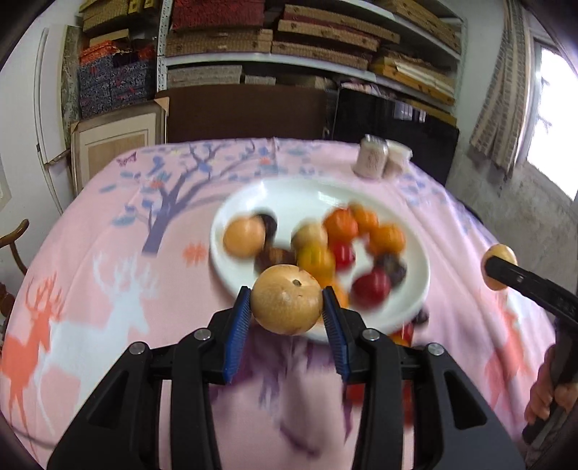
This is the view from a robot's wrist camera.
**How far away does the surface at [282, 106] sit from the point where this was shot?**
0.99 m

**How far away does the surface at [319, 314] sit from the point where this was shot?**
0.11 m

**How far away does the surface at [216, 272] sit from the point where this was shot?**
0.23 m

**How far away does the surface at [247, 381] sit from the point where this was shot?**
0.15 m

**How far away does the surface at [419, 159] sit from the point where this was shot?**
1.18 m

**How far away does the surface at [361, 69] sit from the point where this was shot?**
0.93 m

